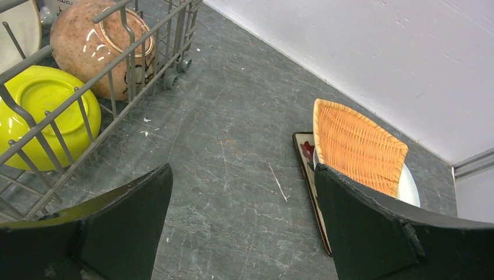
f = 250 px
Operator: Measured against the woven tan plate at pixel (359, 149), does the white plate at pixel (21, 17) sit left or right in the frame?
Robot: left
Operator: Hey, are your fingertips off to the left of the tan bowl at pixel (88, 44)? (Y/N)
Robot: N
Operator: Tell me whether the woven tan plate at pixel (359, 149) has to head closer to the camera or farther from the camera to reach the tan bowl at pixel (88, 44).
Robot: closer
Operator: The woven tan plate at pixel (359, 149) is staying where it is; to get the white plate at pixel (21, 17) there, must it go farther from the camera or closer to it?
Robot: farther
